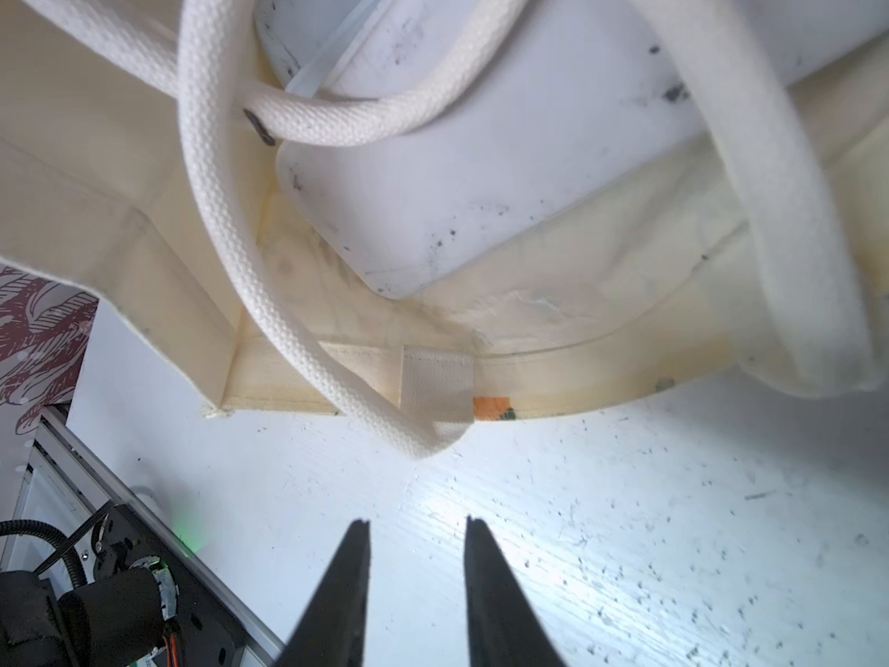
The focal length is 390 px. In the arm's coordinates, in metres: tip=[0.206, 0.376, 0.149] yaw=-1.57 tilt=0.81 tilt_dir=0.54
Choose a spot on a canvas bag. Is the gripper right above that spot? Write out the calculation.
Canvas bag: at (23, 149)
Spot straight below the gripper: (533, 468)
Error right in the picture ≈ -0.089 m
Error up in the picture ≈ 0.091 m
Picture right, in the arm's axes = (cos(yaw), sin(yaw)) = (cos(-1.57), sin(-1.57)) = (0.001, -1.000)
Picture up, in the arm's axes = (-sin(yaw), cos(yaw)) = (1.000, 0.001)
Move = error right × picture right + error up × picture up = -0.089 × (0.001, -1.000) + 0.091 × (1.000, 0.001) = (0.091, 0.089) m
Goal = tip + move = (0.206, 0.376) + (0.091, 0.089) = (0.297, 0.465) m
Distance to move = √(0.091² + 0.089²) = 0.127 m
Lined up (within 0.02 m)? 0.127 ≥ 0.02, so no
